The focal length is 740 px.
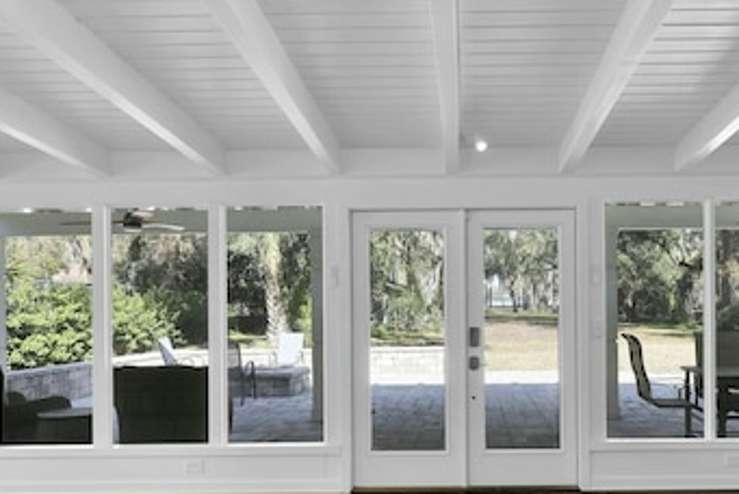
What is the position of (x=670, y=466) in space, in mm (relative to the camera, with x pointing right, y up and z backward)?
(2213, -1618, -5127)

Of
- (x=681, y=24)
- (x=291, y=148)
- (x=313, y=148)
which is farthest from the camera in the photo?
(x=291, y=148)

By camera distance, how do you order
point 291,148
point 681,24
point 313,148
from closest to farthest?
point 681,24, point 313,148, point 291,148

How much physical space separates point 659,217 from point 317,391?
9.49 feet

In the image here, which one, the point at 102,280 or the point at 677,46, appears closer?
the point at 677,46

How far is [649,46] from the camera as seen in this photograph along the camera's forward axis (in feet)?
10.0

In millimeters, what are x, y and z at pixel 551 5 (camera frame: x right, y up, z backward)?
(711, 936, -2850)

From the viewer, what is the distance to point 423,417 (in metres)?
5.44

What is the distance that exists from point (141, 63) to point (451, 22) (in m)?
1.67

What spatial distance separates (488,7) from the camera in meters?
2.90

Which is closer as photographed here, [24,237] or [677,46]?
[677,46]

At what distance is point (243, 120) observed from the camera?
186 inches

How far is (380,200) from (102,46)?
250cm

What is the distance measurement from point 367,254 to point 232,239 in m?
1.03

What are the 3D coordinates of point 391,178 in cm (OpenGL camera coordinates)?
(17, 50, -550)

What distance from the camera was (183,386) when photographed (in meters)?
5.68

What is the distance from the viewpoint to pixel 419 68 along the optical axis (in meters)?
3.66

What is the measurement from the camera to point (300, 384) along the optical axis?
18.3ft

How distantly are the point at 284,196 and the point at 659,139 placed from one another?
2767 mm

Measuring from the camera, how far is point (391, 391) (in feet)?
18.0

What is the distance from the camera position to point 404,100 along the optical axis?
4.24 metres

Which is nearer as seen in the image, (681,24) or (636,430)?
(681,24)

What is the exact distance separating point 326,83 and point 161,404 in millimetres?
2973
